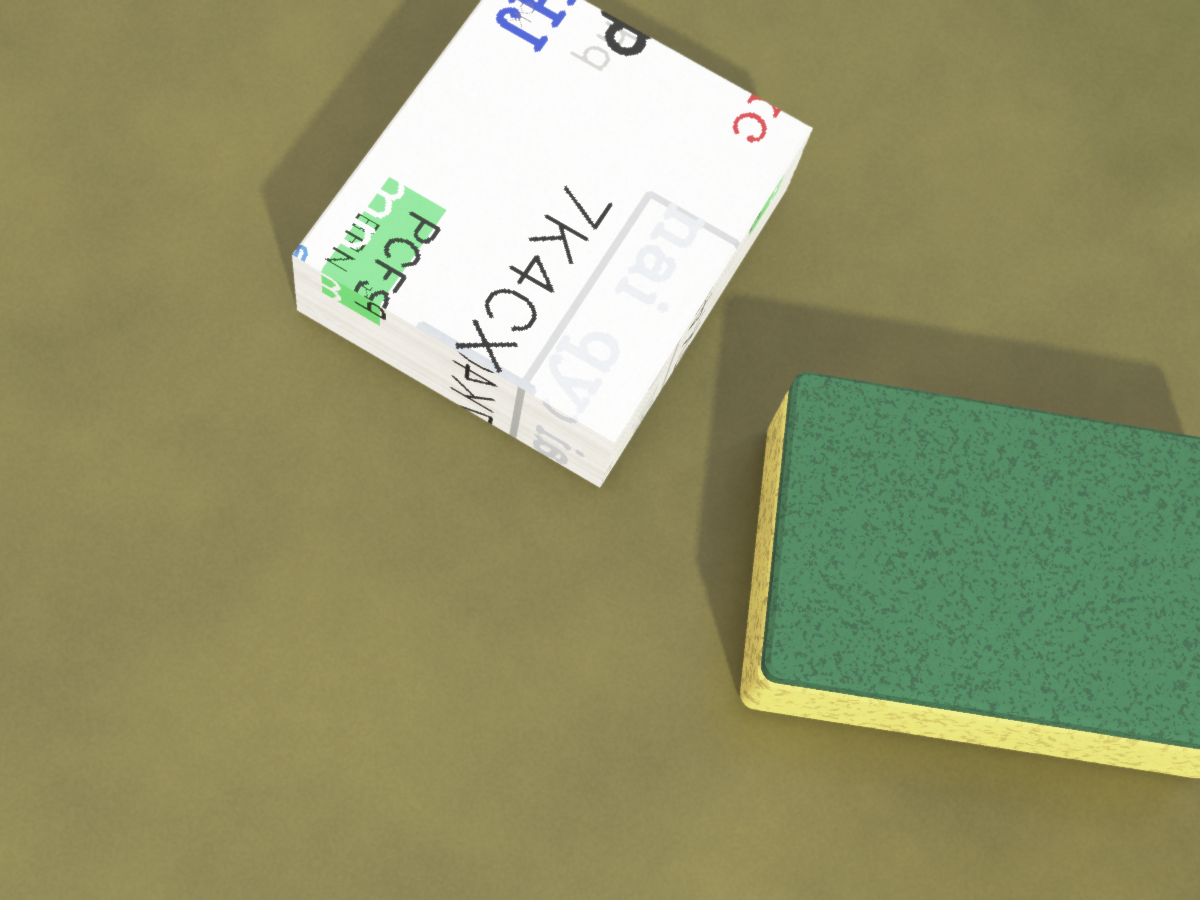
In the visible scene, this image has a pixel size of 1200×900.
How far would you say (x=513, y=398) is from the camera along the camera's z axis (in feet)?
1.21

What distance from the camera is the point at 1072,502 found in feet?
1.20

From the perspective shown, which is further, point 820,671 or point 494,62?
point 494,62

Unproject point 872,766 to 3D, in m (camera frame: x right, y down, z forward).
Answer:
(0.054, 0.063, 0.370)

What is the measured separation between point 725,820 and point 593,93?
0.15 m

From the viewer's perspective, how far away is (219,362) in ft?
1.26

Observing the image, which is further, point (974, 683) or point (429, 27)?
point (429, 27)

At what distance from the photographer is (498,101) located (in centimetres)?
38.3

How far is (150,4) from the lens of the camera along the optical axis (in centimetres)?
41.4

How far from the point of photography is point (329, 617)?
369mm

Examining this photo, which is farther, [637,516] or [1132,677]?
[637,516]

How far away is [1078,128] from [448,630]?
0.19 meters

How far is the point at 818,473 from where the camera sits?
36.0 cm

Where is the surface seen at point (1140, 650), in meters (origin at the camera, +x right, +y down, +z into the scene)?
(0.103, 0.038, 0.355)

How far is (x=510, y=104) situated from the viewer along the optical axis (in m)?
0.38

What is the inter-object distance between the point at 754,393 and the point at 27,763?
0.16 m

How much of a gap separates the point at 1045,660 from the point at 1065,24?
167mm
